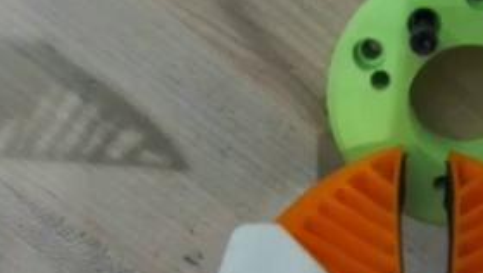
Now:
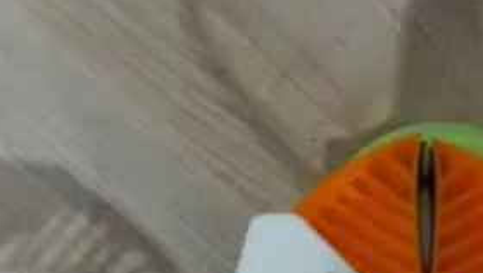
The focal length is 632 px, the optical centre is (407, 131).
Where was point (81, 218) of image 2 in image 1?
[73, 97]
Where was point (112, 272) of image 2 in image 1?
[110, 153]
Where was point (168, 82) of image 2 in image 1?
out of view
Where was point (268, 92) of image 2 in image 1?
out of view
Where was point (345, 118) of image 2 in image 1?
out of view
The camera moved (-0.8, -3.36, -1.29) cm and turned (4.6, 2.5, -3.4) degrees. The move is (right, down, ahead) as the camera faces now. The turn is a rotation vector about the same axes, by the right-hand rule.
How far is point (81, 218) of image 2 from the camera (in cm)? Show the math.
Match in image 1: (73, 97)
Lens distortion: small
Corrected for the turn = (73, 97) rotated by (-4.6, -2.5, 3.4) degrees = (39, 127)
Disparity in y = 127 − 218 = -91 px
Pixels from centre = 127 − 131 = -4 px
Depth = (focal length × move down − pixels from centre × move ahead) ÷ disparity = (632 × (-3.36) − (-4) × (-1.29)) ÷ (-91) = (-2123.52 − 5.16) ÷ (-91) = -2128.68 ÷ (-91) = 23.4 cm
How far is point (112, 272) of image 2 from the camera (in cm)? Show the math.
Match in image 1: (110, 153)
Lens distortion: small
Corrected for the turn = (110, 153) rotated by (-4.6, -2.5, 3.4) degrees = (72, 186)
Disparity in y = 186 − 272 = -86 px
Pixels from centre = 186 − 131 = 55 px
Depth = (focal length × move down − pixels from centre × move ahead) ÷ disparity = (632 × (-3.36) − 55 × (-1.29)) ÷ (-86) = (-2123.52 − (-70.95)) ÷ (-86) = -2052.57 ÷ (-86) = 23.9 cm
